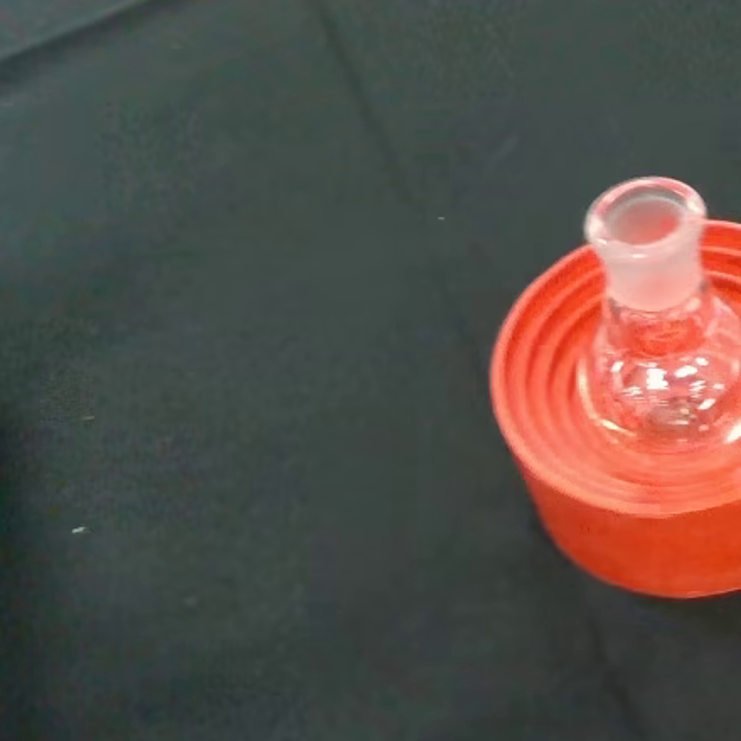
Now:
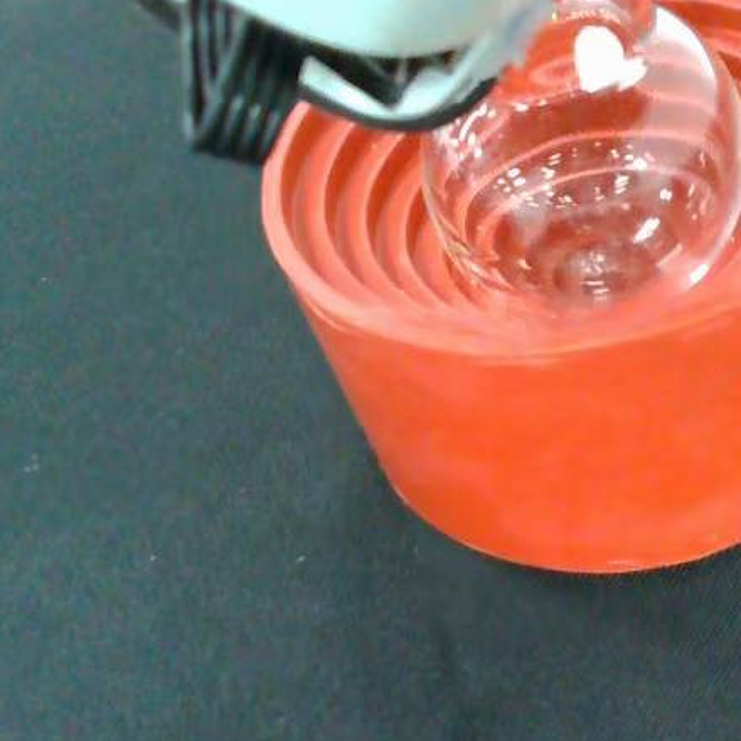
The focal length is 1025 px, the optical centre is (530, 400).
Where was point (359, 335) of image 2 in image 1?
[561, 491]
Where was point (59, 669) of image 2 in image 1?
[377, 651]
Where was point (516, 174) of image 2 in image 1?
[638, 390]
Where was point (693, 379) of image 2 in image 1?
[737, 517]
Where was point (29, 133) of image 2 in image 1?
[261, 266]
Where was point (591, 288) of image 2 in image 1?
[676, 443]
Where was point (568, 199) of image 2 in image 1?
[664, 399]
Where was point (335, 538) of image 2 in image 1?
[525, 573]
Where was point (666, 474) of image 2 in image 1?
[721, 554]
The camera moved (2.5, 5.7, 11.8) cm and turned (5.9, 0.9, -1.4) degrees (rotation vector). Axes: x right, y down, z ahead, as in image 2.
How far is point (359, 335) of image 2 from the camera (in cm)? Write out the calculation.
In image 1: (561, 491)
Lens distortion: small
With the camera's turn undone = (561, 491) rotated by (-5.9, -0.9, 1.4) degrees = (542, 599)
Shift in y = 599 - 335 = 264 px
Pixels from centre = 599 - 400 = 199 px
Depth = (focal length * move down - pixels from centre * move ahead) / shift = (1025 * 5.7 - 199 * 11.8) / 264 = (5842.5 - 2348.2) / 264 = 3494.3 / 264 = 13.2 cm
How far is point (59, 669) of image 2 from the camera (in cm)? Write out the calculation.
In image 1: (377, 651)
Lens distortion: small
With the camera's turn undone = (377, 651) rotated by (-5.9, -0.9, 1.4) degrees = (348, 763)
Shift in x = 348 - 59 = 289 px
Pixels from centre = 348 - 530 = -182 px
Depth = (focal length * move right - pixels from centre * move ahead) / shift = (1025 * 2.5 - (-182) * 11.8) / 289 = (2562.5 - (-2147.6)) / 289 = 4710.1 / 289 = 16.3 cm
